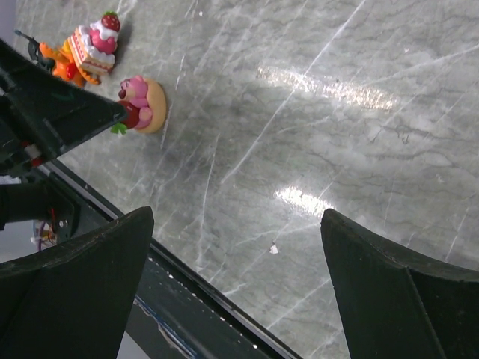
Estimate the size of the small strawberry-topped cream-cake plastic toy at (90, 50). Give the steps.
True size: about 6.2 cm
Edges: (74, 59), (118, 37)
Apparent size = sqrt((118 - 74)^2 + (59 - 37)^2) = 49 px
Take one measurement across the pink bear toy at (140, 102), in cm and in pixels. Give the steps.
True size: about 5.2 cm
Edges: (127, 79), (150, 121)
Apparent size = sqrt((150 - 127)^2 + (121 - 79)^2) = 48 px
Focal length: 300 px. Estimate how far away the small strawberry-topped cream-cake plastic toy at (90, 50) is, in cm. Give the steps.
Distance from the camera = focal length * true size / apparent size = 300 * 6.2 / 49 = 38.0 cm
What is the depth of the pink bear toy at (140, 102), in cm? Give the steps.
Distance from the camera = focal length * true size / apparent size = 300 * 5.2 / 48 = 32.5 cm
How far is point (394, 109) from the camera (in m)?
0.20
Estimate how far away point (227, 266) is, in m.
0.29
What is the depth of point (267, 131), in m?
0.26
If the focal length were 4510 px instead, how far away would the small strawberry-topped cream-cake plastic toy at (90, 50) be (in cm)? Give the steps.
Distance from the camera = focal length * true size / apparent size = 4510 * 6.2 / 49 = 570.7 cm
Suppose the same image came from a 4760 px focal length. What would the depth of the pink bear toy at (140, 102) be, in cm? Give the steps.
Distance from the camera = focal length * true size / apparent size = 4760 * 5.2 / 48 = 515.7 cm
